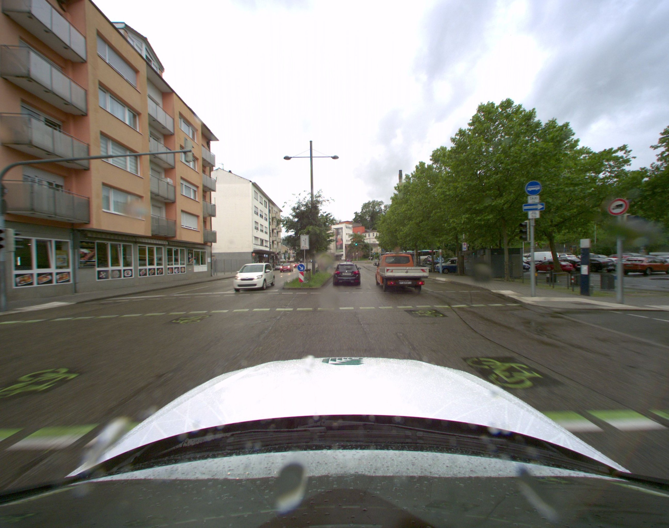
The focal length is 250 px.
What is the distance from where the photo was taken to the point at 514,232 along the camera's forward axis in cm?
3379

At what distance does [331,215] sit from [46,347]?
22173 mm

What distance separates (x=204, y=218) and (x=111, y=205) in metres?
13.1

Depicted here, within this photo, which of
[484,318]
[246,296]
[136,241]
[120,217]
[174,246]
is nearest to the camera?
[484,318]

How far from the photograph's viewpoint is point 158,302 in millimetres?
10224

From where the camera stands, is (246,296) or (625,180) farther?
(625,180)

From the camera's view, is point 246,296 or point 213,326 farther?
point 246,296

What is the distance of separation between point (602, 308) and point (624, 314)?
3.03 feet

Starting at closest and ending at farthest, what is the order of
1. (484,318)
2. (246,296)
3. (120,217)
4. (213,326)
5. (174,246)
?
(213,326) < (484,318) < (246,296) < (120,217) < (174,246)

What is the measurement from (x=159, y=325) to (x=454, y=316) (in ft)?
25.8

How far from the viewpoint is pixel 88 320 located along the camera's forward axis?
734 cm

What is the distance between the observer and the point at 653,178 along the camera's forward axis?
17.5 m

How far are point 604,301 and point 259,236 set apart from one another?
4914cm

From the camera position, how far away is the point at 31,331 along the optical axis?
6.23 meters

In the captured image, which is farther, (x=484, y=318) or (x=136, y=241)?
(x=136, y=241)

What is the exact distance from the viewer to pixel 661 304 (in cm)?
912

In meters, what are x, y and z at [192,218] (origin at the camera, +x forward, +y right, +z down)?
(24.37, -14.31, -4.20)

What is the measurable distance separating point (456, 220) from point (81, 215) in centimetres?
2247

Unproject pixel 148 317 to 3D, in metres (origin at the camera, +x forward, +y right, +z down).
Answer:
(7.36, -5.61, 1.61)

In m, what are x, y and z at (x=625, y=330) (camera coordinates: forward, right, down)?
(5.52, 6.31, 1.47)

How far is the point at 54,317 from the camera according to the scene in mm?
8000

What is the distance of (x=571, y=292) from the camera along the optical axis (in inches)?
482

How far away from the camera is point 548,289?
13261 mm
